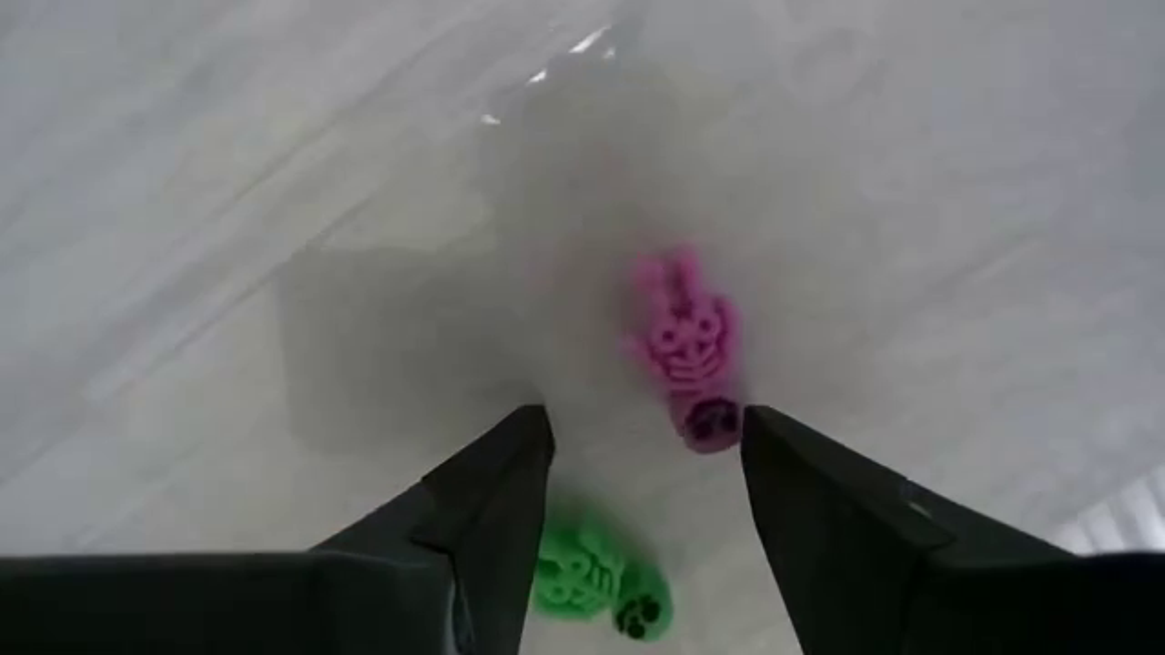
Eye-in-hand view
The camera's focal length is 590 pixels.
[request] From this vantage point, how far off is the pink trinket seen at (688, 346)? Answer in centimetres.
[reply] 9.9 centimetres
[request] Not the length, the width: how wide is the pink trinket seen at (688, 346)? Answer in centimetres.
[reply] 1.7 centimetres
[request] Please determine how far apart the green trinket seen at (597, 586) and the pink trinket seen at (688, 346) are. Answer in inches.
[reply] 1.8 inches
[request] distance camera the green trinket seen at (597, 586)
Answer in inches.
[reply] 4.1 inches
